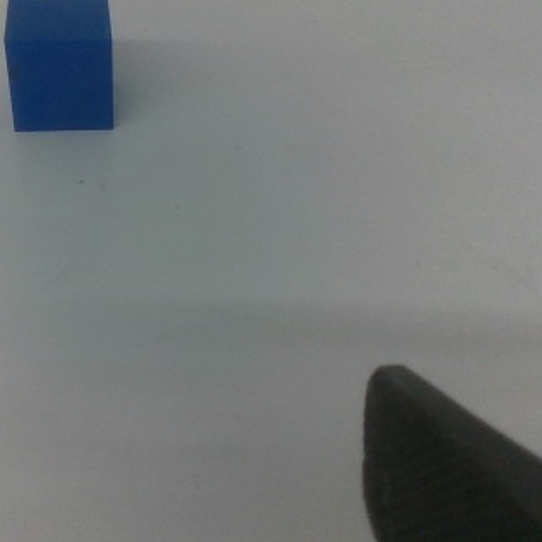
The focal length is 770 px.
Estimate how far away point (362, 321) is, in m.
0.295
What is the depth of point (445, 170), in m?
0.371
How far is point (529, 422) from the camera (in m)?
0.260
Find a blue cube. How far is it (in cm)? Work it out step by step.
Position in the image: (59, 21)
Edges: (7, 62), (110, 60)
Size in the image = √((110 - 7)² + (62 - 60)²) = 103 px
Real size ≈ 4.9 cm
Distance from the camera = focal length · real size / size in the image = 770 · 4.9 / 103 = 36.6 cm
